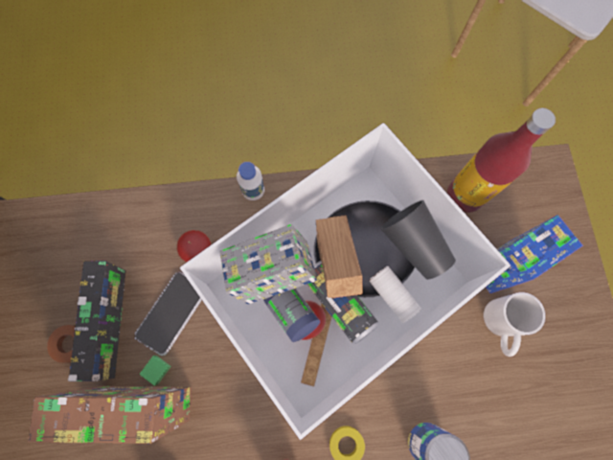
The scene depth at the phone seen at <169, 315> is 0.82 metres.
The scene depth at the spot at <384, 216> is 0.83 metres.
The scene depth at the spot at <327, 126> is 1.94 metres.
The scene depth at the box seen at <98, 322> is 0.74 metres.
The scene depth at the block seen at <155, 370> is 0.79 metres.
The scene depth at the spot at <145, 326> is 0.82 metres.
